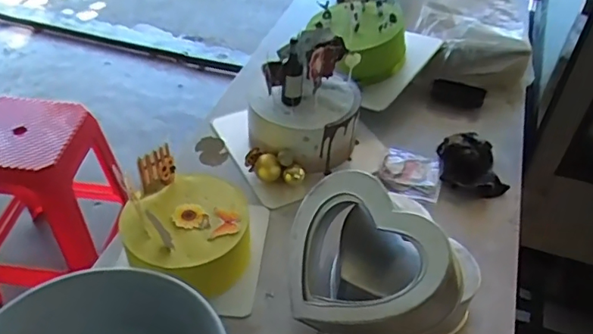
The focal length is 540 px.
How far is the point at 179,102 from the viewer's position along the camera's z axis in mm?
2190

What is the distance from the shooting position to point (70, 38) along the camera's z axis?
248.2cm

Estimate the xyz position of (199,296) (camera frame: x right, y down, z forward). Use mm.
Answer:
(-113, 151, 621)

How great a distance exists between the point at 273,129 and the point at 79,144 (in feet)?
2.39

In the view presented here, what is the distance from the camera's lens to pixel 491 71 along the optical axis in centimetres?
111.3

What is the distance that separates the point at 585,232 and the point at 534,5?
0.73 metres

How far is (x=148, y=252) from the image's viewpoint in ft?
2.29

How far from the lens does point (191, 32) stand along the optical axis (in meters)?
2.71

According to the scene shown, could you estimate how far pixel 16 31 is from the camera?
2.50m

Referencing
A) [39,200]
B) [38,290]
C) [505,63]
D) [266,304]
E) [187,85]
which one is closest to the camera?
[38,290]

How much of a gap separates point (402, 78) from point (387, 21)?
11.3 cm

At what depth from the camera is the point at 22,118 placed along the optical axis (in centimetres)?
126.9

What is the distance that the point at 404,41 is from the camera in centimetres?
110.9

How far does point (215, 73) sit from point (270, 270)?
5.543ft

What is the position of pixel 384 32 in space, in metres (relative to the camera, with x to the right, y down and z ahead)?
(0.167, -0.256, 1.036)

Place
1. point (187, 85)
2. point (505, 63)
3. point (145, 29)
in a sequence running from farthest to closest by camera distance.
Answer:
point (145, 29)
point (187, 85)
point (505, 63)

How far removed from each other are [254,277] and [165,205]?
6.53 inches

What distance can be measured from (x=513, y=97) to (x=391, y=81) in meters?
0.28

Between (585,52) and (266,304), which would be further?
(585,52)

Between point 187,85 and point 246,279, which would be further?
point 187,85

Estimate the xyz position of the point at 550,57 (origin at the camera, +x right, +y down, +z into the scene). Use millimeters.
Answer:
(743, -321, 1592)

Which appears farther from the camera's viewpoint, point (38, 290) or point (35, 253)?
point (35, 253)

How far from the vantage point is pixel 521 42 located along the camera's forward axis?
113.5cm
